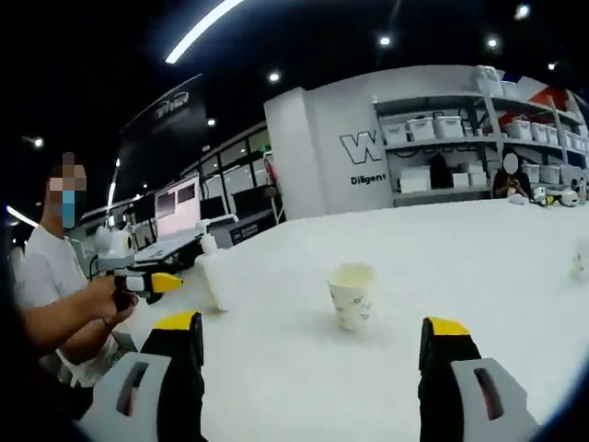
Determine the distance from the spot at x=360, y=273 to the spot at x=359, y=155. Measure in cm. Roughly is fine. 294 centimeters
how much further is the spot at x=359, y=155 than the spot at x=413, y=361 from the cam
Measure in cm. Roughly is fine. 266 centimeters
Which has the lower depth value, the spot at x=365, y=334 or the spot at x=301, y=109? the spot at x=365, y=334
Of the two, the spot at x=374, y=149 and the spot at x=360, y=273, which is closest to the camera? the spot at x=360, y=273
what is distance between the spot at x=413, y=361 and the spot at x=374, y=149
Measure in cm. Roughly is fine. 303 centimeters
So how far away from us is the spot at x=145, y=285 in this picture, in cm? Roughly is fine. 21 centimeters
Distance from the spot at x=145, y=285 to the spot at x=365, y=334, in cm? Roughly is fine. 33 centimeters
